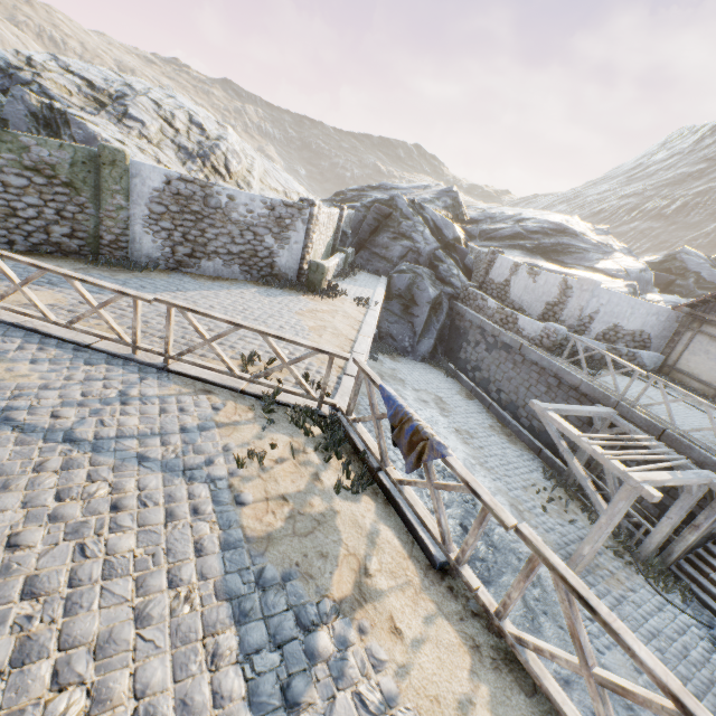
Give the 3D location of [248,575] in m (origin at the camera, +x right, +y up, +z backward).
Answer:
(-1.08, -2.15, -3.53)

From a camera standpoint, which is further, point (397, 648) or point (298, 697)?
point (397, 648)

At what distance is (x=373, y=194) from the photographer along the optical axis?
29156 millimetres

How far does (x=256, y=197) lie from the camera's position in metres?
12.0

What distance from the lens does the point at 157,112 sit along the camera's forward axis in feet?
56.4

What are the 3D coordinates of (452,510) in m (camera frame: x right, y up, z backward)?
(2.59, -4.19, -9.81)

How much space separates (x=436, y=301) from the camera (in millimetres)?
20234

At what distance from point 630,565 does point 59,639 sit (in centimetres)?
1237

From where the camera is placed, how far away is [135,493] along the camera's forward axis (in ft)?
13.2

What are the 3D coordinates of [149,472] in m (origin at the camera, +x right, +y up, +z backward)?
(-2.53, -1.39, -4.34)

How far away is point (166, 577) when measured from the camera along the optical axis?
332 centimetres

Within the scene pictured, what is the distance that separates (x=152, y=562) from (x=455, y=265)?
21.0m

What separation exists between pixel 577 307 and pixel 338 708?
51.6 ft

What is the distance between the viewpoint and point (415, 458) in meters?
4.49

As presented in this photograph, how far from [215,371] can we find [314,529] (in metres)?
3.51

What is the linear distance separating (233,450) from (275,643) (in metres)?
2.52

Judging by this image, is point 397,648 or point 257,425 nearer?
point 397,648

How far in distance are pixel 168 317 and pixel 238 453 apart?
2835 mm

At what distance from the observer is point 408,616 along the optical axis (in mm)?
3572

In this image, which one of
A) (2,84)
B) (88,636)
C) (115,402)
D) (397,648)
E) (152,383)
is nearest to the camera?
(88,636)

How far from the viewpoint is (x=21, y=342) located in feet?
19.9

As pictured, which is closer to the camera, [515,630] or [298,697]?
[298,697]

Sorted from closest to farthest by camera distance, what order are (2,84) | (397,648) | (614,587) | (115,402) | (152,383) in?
1. (397,648)
2. (115,402)
3. (152,383)
4. (614,587)
5. (2,84)
